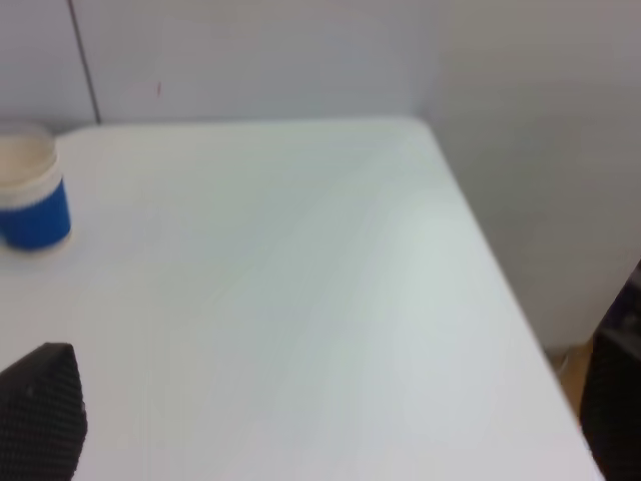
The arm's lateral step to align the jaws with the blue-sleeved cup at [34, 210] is 232 millimetres left.
